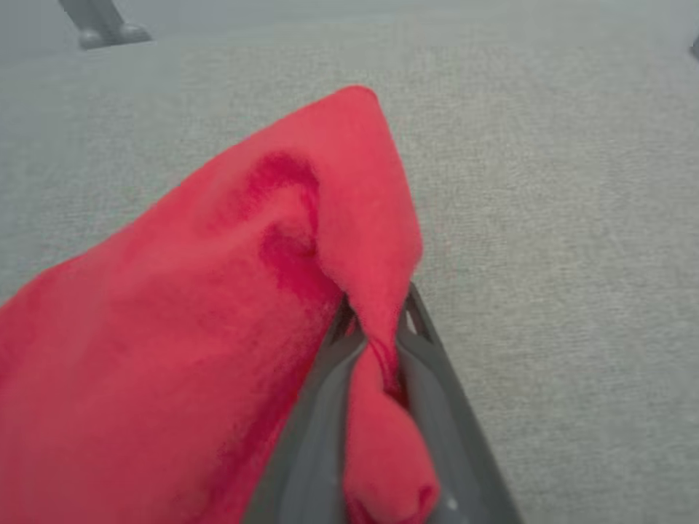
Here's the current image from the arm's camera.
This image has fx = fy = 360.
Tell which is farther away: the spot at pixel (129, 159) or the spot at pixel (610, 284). Between the spot at pixel (129, 159) and the spot at pixel (610, 284), the object deeper in the scene is the spot at pixel (129, 159).
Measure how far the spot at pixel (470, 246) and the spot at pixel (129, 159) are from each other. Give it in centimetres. Measured point to point, the spot at pixel (470, 246) and the spot at pixel (129, 159) are 19.4 cm apart.
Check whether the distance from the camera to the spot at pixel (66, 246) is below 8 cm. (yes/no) No.
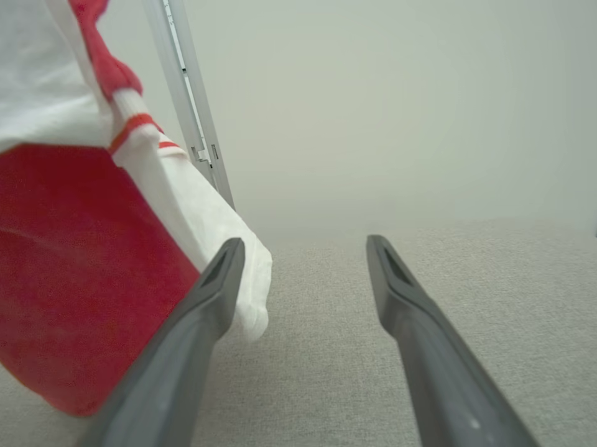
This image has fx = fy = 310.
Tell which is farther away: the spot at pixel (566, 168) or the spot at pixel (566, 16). Between the spot at pixel (566, 168) and the spot at pixel (566, 16), the object deeper in the scene is the spot at pixel (566, 168).
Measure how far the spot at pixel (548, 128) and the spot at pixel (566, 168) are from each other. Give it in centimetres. Measured point to point, the spot at pixel (548, 128) and the spot at pixel (566, 168) are 11.8 cm apart.
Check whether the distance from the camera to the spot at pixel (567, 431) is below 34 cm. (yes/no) Yes.
